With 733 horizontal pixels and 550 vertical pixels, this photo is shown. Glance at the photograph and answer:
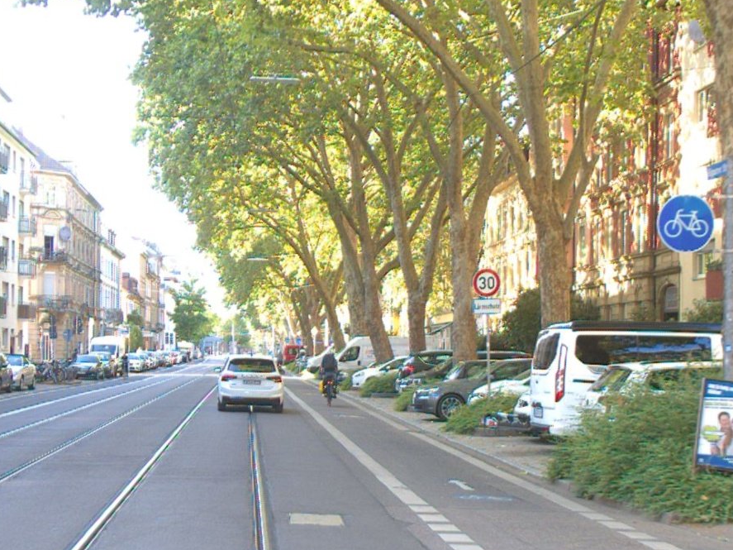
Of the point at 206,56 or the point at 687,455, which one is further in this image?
the point at 206,56

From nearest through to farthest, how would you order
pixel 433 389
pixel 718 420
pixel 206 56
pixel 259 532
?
pixel 259 532 < pixel 718 420 < pixel 433 389 < pixel 206 56

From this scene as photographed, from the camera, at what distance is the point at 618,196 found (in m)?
61.0

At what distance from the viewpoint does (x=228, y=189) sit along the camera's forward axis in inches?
2948

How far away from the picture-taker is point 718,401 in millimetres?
14134

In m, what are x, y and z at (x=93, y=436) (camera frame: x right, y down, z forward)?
(-4.77, 2.68, 23.01)

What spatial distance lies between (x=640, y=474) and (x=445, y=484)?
2.60 m

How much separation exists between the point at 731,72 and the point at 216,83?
28.0m

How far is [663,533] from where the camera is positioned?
40.8 ft

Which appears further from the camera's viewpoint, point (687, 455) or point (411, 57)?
point (411, 57)

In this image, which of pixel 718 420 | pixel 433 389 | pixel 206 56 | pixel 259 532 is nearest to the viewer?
pixel 259 532

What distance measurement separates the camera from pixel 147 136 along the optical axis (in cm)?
7048

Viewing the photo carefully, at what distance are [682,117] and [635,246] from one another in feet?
22.9

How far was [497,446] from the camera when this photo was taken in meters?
23.2

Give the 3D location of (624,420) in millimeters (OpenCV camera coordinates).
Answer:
(2983, 1614, 15671)

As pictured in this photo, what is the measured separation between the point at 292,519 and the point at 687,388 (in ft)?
19.9

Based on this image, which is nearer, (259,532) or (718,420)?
(259,532)

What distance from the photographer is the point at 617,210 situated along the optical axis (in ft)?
202

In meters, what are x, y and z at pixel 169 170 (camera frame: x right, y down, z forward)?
(-10.13, -5.11, 68.43)

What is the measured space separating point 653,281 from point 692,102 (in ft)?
25.6

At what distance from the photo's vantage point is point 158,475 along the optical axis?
16.0 meters

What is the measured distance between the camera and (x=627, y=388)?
54.9ft

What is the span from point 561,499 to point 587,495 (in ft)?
2.45
